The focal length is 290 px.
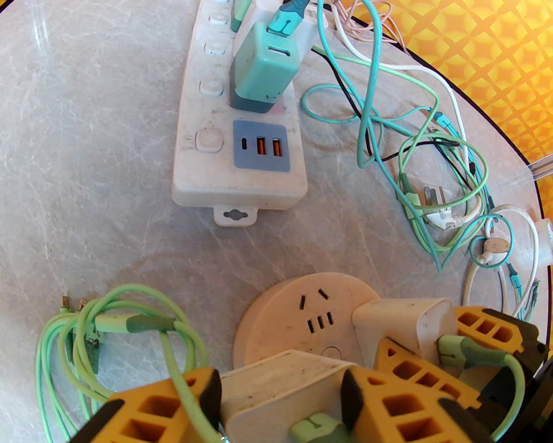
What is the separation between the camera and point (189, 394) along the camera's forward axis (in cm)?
6.6

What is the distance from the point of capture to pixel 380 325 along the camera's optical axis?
130 mm

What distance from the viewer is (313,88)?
23.0 cm

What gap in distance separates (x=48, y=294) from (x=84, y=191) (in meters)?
0.068

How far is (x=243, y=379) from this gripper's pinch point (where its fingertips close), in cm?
2.7

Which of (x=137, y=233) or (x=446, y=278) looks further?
(x=446, y=278)

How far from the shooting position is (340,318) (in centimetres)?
15.6

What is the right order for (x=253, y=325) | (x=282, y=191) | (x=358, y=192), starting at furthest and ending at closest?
(x=358, y=192), (x=282, y=191), (x=253, y=325)

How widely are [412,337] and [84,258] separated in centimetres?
17.6

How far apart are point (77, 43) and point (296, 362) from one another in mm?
298

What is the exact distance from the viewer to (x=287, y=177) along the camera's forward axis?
6.50 inches

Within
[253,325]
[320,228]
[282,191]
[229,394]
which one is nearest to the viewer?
[229,394]

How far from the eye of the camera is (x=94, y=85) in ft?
0.539

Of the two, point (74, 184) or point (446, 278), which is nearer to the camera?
point (74, 184)

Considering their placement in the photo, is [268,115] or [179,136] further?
[268,115]

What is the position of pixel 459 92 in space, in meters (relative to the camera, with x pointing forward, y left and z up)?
(0.390, -0.338, 0.252)

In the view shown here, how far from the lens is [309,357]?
11.9cm

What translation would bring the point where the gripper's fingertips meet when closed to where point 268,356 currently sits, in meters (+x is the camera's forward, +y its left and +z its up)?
(0.048, -0.003, -0.018)

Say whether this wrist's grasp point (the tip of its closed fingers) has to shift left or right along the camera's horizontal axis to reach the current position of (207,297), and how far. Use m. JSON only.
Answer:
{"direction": "left", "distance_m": 0.033}

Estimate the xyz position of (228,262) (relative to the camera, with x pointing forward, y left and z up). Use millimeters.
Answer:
(172, 27, -19)

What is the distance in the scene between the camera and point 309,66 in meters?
0.243

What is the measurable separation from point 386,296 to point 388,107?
0.641 feet

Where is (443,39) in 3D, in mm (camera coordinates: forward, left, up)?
(313, -270, 307)

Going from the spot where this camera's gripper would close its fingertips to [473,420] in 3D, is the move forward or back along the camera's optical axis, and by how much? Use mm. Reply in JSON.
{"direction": "back", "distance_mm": 47}

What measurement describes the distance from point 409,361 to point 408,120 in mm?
267

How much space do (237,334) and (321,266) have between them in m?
0.073

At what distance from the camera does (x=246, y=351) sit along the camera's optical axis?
0.137 meters
